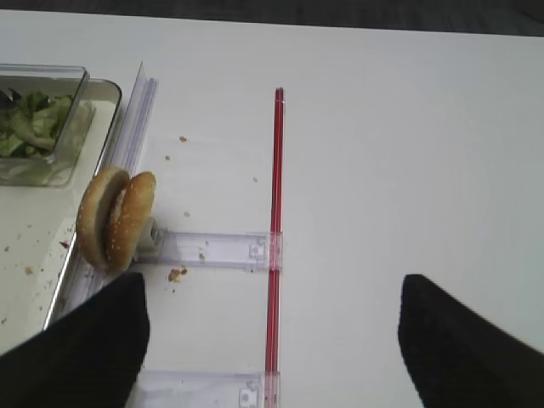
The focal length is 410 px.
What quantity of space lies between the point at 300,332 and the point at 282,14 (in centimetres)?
133.4

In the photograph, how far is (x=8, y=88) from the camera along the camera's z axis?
486 mm

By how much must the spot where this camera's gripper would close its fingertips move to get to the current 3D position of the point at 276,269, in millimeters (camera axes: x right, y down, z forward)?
(2, 42, 277)

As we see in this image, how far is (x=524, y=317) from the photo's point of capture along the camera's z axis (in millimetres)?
381

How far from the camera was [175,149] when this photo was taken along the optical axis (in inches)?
18.72

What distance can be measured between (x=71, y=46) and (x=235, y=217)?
0.354 m

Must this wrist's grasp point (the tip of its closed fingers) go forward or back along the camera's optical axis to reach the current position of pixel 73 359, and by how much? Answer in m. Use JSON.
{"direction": "back", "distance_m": 0.040}

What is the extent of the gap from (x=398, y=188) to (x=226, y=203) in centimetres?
18.9

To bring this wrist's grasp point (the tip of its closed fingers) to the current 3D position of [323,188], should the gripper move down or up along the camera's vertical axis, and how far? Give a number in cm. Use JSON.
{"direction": "up", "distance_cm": 3.6}

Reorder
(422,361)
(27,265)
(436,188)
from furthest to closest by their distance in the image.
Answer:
1. (436,188)
2. (27,265)
3. (422,361)

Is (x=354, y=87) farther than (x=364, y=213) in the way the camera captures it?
Yes

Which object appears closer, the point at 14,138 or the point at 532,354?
the point at 532,354

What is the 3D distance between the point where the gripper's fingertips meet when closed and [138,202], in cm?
24.2

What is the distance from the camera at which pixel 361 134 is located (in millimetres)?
501

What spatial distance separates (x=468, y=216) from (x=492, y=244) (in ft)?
0.119

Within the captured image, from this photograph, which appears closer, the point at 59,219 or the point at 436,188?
the point at 59,219

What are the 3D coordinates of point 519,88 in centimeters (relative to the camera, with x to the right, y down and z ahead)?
(32.9, -13.7, 56.1)

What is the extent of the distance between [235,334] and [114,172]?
0.171 meters

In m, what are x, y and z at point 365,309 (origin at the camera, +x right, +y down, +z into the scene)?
(0.083, 0.108, 0.378)

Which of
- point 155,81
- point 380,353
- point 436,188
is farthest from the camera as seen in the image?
point 155,81

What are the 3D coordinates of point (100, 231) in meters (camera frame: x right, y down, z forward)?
(-0.137, 0.032, 0.329)

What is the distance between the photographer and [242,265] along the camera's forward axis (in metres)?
0.397

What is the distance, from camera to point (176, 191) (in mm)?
442

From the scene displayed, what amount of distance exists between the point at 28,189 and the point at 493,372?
0.468 meters

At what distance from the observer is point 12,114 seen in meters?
0.454

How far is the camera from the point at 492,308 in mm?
384

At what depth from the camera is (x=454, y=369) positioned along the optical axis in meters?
0.088
